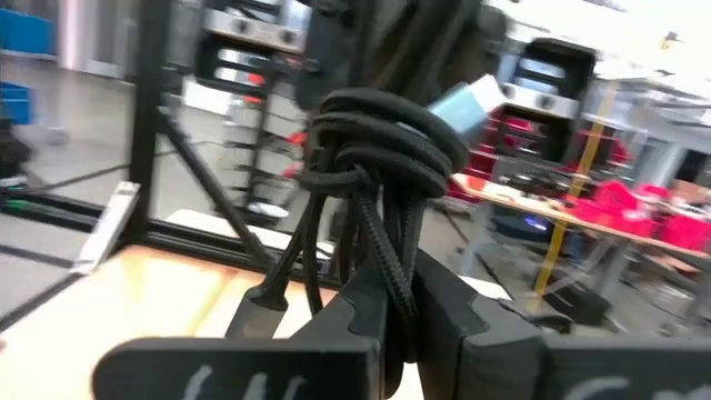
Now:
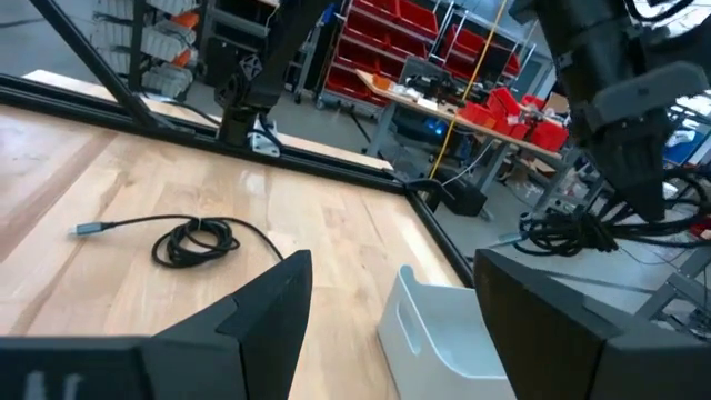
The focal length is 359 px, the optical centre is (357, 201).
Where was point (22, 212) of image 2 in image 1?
hidden
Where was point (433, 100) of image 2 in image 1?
[534, 197]
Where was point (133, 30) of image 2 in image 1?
[254, 152]
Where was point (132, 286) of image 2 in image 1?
out of view
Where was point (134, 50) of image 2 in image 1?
[253, 168]
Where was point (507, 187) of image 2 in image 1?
[634, 289]
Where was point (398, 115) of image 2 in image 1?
[493, 211]
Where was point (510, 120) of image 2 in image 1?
[631, 216]
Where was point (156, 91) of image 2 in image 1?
[265, 200]
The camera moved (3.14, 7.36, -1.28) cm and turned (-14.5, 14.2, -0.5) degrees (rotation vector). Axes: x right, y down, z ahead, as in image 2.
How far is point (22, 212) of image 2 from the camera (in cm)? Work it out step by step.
Match in image 1: hidden, so can't triangulate
Estimated depth ≈ 35.8 cm
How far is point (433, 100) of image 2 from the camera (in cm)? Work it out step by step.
Match in image 1: (534, 197)
Lens distortion: small
Corrected for the turn = (534, 197) rotated by (14.5, -14.2, 0.5) degrees = (438, 109)
Parallax in y = 109 − 100 = 9 px, too small to triangulate
Estimated depth ≈ 266.7 cm
